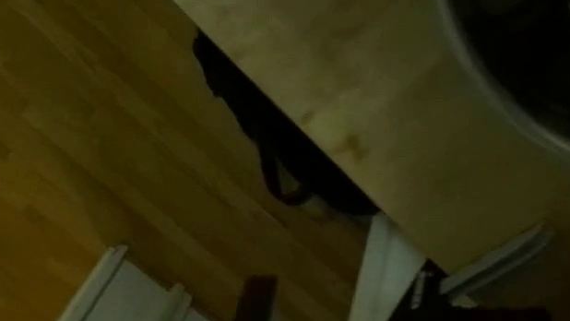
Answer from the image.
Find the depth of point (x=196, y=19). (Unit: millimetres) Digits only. 460
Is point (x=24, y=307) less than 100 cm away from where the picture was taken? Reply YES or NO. NO.
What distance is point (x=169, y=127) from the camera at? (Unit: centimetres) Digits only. 158.8
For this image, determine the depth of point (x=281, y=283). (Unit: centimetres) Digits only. 176.7
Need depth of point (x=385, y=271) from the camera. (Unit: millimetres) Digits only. 995
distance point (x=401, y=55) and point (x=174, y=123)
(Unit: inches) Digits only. 46.6
